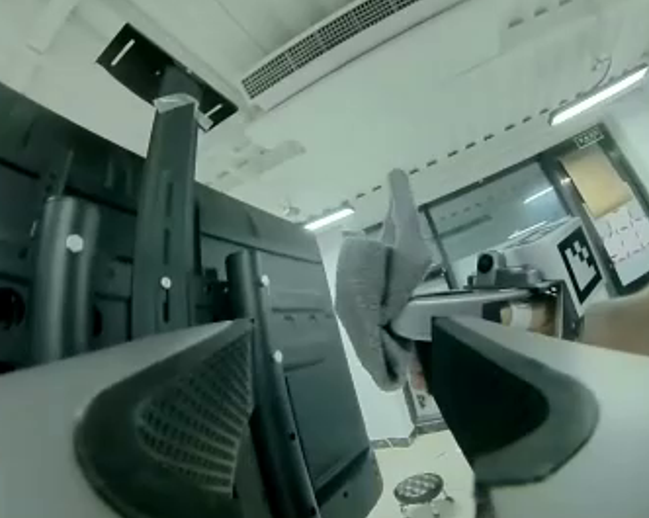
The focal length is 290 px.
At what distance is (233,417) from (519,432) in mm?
75

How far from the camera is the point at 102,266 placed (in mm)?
255

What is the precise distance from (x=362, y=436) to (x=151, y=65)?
89.6cm

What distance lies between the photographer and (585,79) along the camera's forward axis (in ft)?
6.894

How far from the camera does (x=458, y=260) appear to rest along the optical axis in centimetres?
357.0

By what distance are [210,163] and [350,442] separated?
2399 mm

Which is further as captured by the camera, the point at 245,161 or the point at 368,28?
the point at 245,161

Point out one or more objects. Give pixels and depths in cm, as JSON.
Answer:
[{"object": "cloth", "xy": [376, 292], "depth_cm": 17.2}]

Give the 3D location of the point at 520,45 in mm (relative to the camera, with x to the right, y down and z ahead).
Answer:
(1380, -1401, 1431)

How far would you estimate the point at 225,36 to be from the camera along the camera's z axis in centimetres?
127.8

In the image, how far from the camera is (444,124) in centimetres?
256.2

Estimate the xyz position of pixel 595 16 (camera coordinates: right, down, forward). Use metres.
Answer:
(1.967, -1.591, 1.140)

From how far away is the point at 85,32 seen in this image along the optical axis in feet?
3.323

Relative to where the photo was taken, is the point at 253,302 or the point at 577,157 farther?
the point at 577,157

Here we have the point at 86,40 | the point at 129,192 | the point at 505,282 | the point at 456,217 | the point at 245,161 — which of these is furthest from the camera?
the point at 456,217

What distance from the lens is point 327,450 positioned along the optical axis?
0.570m

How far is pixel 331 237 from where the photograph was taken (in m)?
4.159

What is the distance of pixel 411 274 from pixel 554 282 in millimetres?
116
